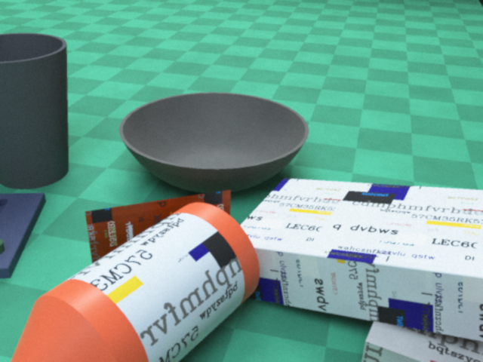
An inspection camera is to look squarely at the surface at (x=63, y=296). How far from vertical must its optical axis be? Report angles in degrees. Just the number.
12
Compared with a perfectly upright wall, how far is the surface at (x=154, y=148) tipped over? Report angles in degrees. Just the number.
47
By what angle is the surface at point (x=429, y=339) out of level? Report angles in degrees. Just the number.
0
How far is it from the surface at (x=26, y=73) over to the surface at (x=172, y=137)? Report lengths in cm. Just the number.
15.4
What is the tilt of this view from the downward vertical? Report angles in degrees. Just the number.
61
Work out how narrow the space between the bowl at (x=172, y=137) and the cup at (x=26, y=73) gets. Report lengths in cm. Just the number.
4.5
